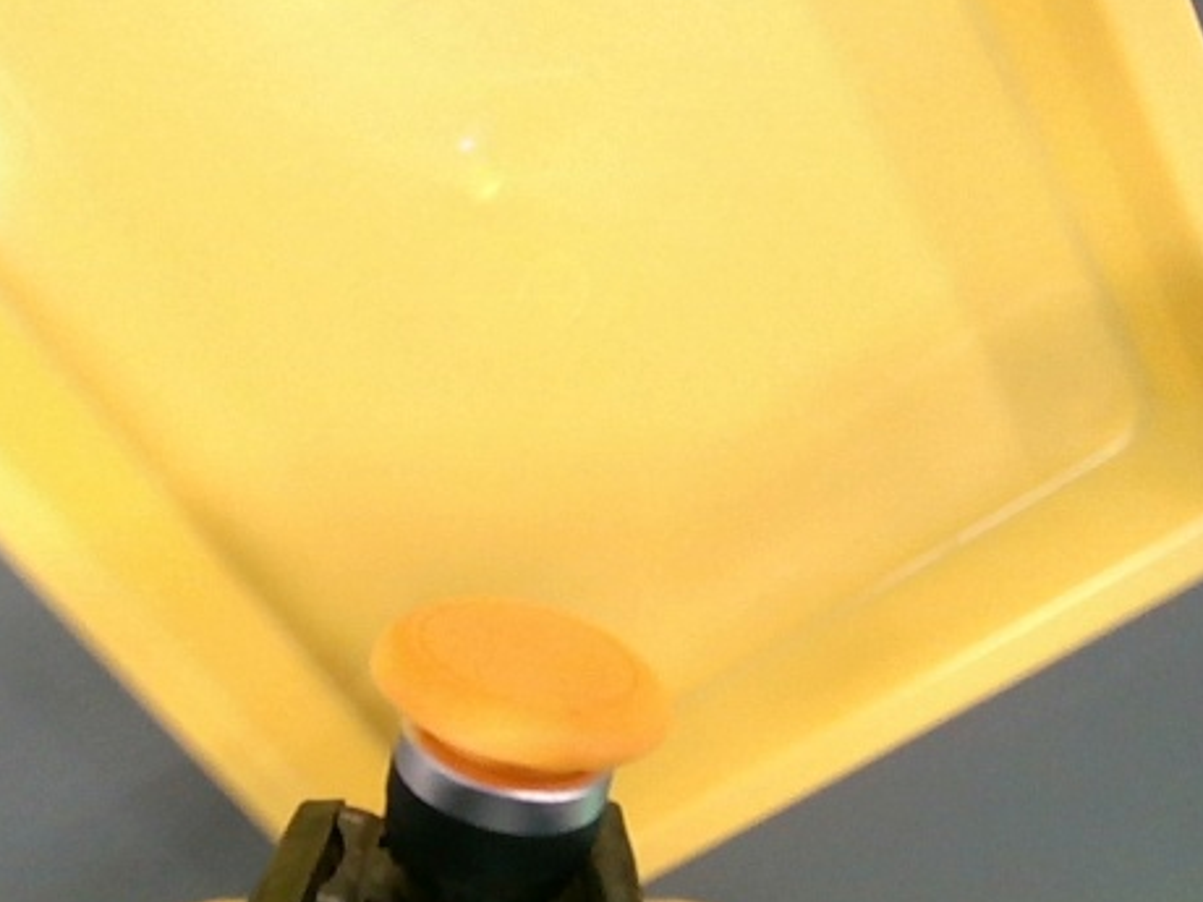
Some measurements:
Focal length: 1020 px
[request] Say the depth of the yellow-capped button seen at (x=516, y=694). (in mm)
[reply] Approx. 129 mm.
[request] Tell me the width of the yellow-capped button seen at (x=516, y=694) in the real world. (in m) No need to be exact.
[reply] Approx. 0.04 m.
